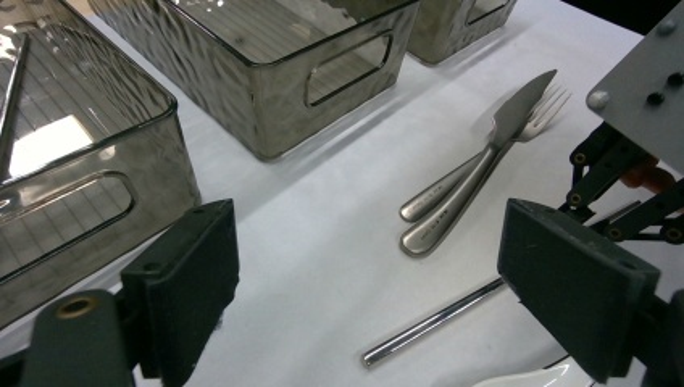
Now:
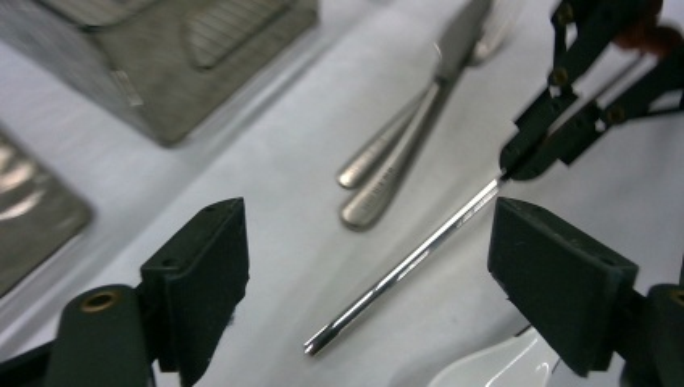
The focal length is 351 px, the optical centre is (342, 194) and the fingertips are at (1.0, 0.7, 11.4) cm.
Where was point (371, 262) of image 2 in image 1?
[423, 285]
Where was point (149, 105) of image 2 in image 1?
[263, 126]
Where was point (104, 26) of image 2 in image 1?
[261, 64]
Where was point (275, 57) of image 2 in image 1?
[359, 106]
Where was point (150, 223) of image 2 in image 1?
[243, 219]
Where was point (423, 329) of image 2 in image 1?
[462, 352]
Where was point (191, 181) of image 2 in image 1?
[279, 191]
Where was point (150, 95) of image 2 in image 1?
[267, 119]
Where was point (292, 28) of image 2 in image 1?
[375, 85]
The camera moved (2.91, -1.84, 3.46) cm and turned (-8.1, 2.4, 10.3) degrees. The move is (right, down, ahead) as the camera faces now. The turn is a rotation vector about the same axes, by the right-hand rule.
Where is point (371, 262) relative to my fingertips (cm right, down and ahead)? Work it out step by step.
In image 1: (423, 285)
Lens distortion: small
Corrected for the turn = (423, 285) rotated by (8.1, -2.4, -10.3) degrees = (416, 219)
Disparity in x = 416 - 371 = 45 px
Pixels from centre = 416 - 342 = 74 px
Depth = (focal length * move right - pixels from centre * move ahead) / disparity = (351 * 2.91 - 74 * 3.46) / 45 = (1021.41 - 256.04) / 45 = 765.37 / 45 = 17.0 cm
Right of the camera = (x - centre x) * depth / focal length = (371 - 342) * 17.0 / 351 = 1.4 cm
Down from the camera = (y - centre y) * depth / focal length = (262 - 194) * 17.0 / 351 = 3.3 cm
From the fingertips = (right, down, depth) - fingertips = (1.4, 3.3, 17.0) - (1.0, 0.7, 11.4) = (0.4, 2.6, 5.6) cm
Between the fingers? no
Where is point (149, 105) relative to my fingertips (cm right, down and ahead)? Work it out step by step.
In image 1: (263, 126)
Lens distortion: small
Corrected for the turn = (263, 126) rotated by (8.1, -2.4, -10.3) degrees = (228, 89)
Disparity in x = 228 - 149 = 79 px
Pixels from centre = 228 - 342 = -114 px
Depth = (focal length * move right - pixels from centre * move ahead) / disparity = (351 * 2.91 - (-114) * 3.46) / 79 = (1021.41 - (-394.44)) / 79 = 1415.85 / 79 = 17.9 cm
Right of the camera = (x - centre x) * depth / focal length = (149 - 342) * 17.9 / 351 = -9.8 cm
Down from the camera = (y - centre y) * depth / focal length = (105 - 194) * 17.9 / 351 = -4.5 cm
From the fingertips = (right, down, depth) - fingertips = (-9.8, -4.5, 17.9) - (1.0, 0.7, 11.4) = (-10.8, -5.2, 6.5) cm
Between the fingers? no
